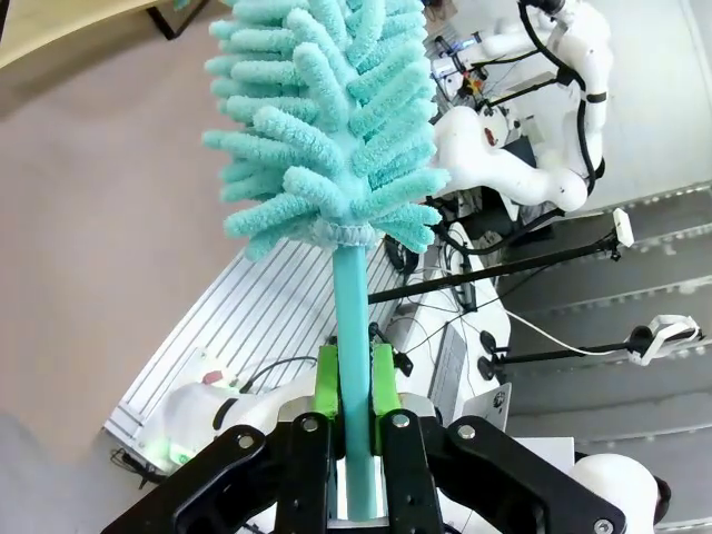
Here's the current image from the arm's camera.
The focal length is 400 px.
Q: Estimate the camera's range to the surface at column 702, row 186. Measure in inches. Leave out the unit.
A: 115.7
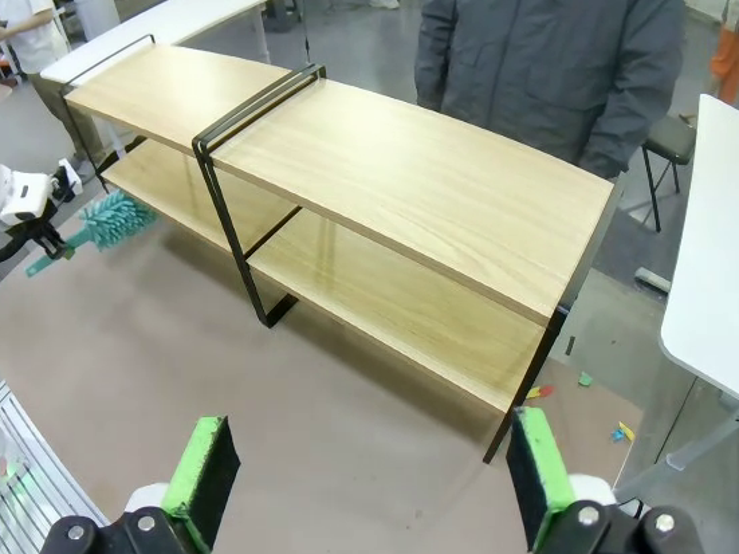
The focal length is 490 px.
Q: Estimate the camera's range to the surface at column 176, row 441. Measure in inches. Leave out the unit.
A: 25.5
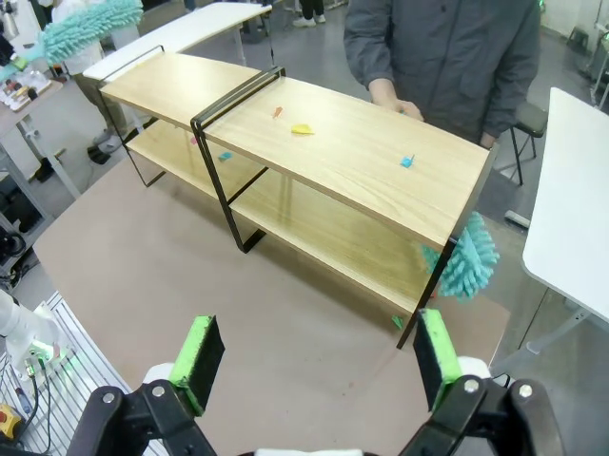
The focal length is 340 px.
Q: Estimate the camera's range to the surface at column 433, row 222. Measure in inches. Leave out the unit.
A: 14.9
